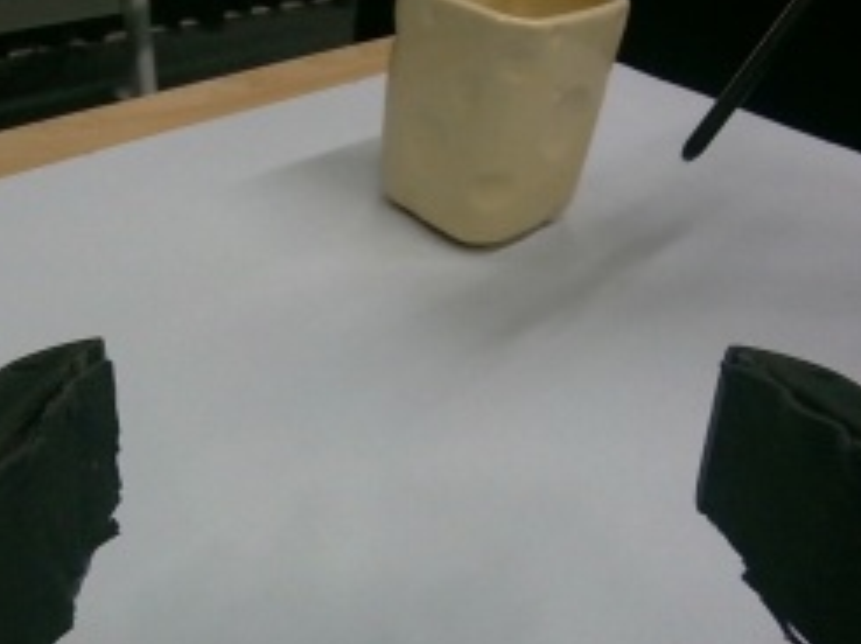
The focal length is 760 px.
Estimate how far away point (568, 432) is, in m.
0.286
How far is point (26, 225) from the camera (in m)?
0.368
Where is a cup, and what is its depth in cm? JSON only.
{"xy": [505, 22], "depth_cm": 30.2}
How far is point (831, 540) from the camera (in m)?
0.064
